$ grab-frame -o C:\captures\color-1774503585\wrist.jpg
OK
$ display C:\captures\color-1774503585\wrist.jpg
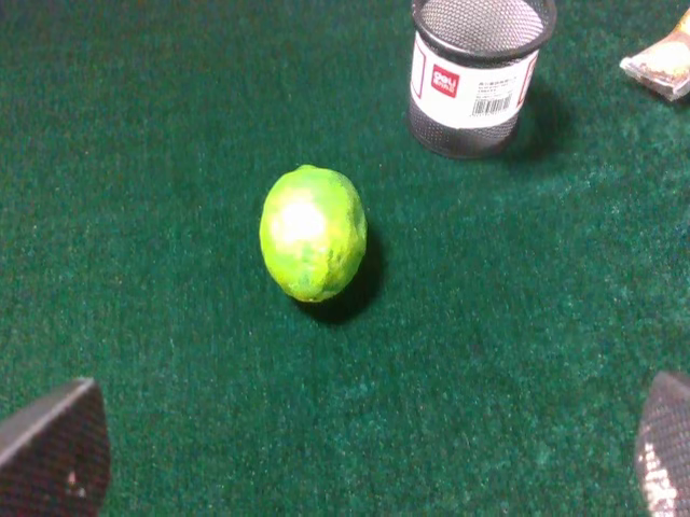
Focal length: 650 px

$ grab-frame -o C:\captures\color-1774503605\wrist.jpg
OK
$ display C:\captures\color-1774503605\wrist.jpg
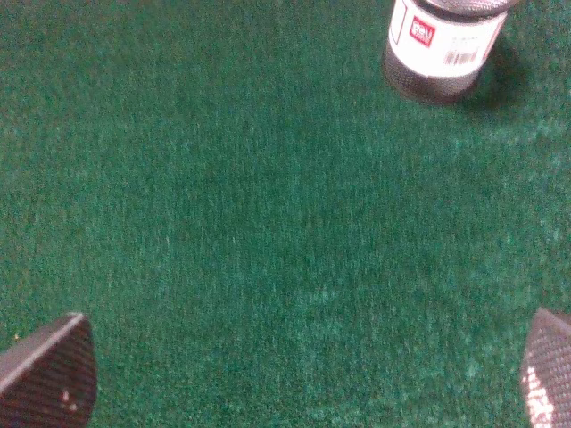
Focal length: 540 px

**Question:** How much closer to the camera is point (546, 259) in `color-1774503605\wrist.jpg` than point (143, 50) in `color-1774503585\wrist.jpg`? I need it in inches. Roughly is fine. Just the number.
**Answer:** 6

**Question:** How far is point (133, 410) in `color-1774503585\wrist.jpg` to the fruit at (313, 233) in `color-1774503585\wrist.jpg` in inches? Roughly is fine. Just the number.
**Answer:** 6

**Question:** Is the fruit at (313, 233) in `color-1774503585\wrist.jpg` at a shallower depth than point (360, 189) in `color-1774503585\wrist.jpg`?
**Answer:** Yes.

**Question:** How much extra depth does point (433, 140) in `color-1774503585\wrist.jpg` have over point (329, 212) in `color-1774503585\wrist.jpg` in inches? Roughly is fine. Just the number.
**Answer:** 4

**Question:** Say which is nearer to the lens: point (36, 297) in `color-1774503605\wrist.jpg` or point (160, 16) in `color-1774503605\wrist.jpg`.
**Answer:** point (36, 297) in `color-1774503605\wrist.jpg`

